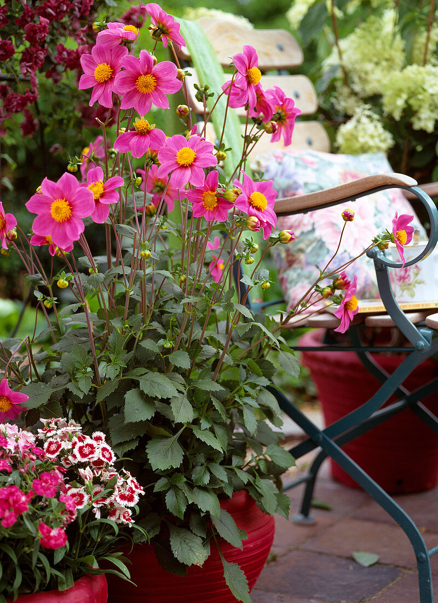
Can you tell how far the wooden chair backrest at 269,60 is from the camera?
9.4 feet

Can you tell how far the wooden chair slat at 261,40 is from the camera?
9.3 feet

Can you tell how far the floral cushion at 329,218 is from the camera?
7.8 feet

Can you tell how far the white hydrangea flower at 363,134 is from the camera?
9.0 feet

Can you tell how far the chair armrest at 341,193 is from the camera?
6.7 feet

Can you tell how far the spot at pixel 199,387 is from the camera?
6.1 feet

